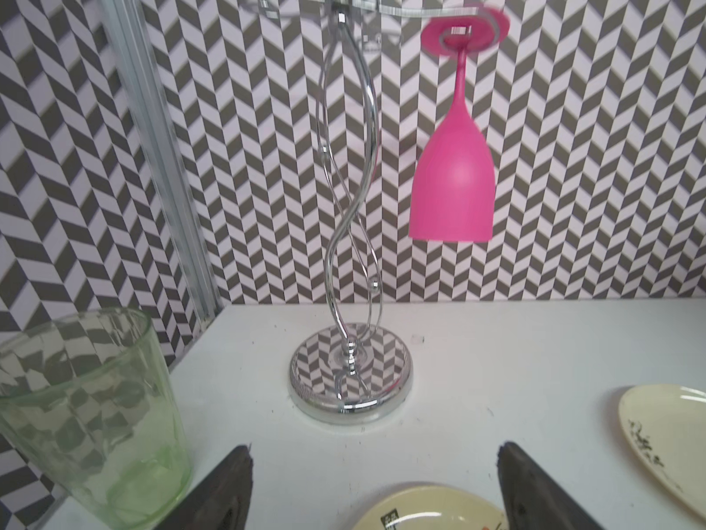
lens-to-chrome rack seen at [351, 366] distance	345 mm
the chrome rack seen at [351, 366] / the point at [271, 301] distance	243 mm
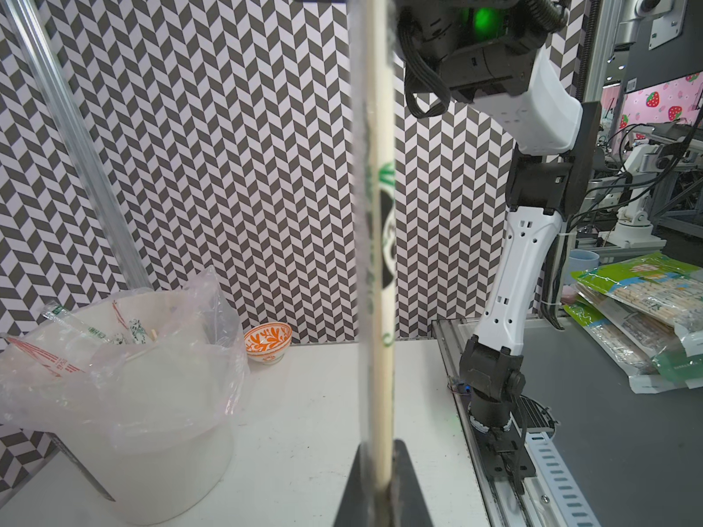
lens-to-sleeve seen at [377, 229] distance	57 mm
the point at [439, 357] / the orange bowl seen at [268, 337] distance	387 mm
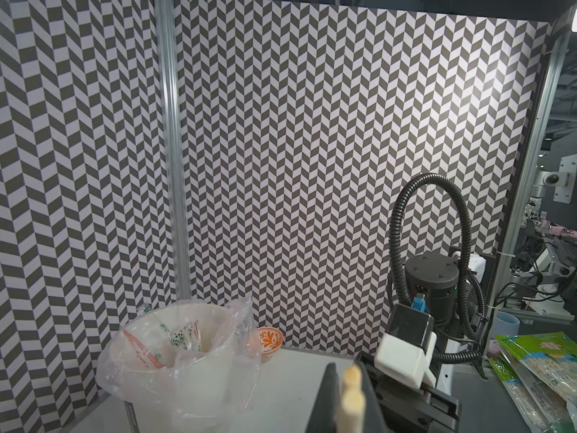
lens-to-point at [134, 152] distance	685 mm
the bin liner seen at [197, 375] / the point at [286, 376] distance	349 mm
